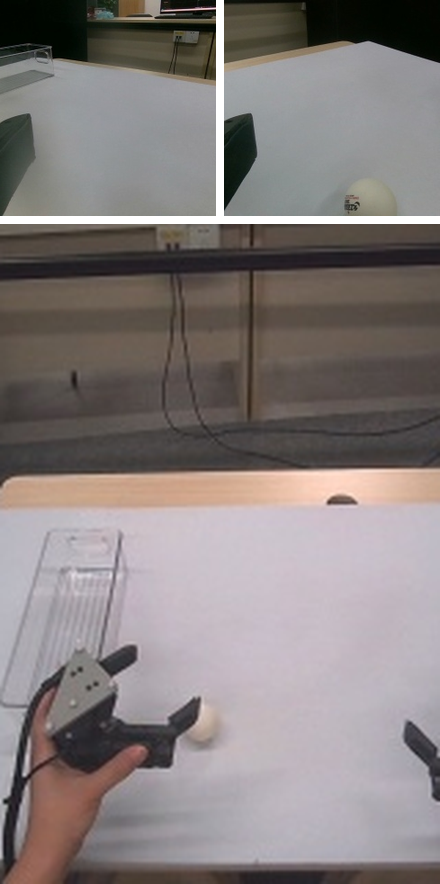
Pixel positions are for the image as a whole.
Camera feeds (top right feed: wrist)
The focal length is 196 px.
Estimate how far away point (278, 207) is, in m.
0.17
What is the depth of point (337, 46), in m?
0.64
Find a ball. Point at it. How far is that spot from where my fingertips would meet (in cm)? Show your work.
Where the fingertips would meet: pixel (345, 121), depth ~ 11.4 cm
Ball: pixel (370, 199), depth ~ 13.8 cm
Ahead = object depth - fingertip depth = 13.8 - 11.4 = 2.4 cm
Right of the fingertips ~ 2.0 cm
Down from the fingertips ~ 5.7 cm
Straight-line distance = sqrt(ahead**2 + right**2 + down**2) = sqrt(2.4**2 + 2.0**2 + 5.7**2) = 6.5 cm
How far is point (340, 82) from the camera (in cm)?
37.4
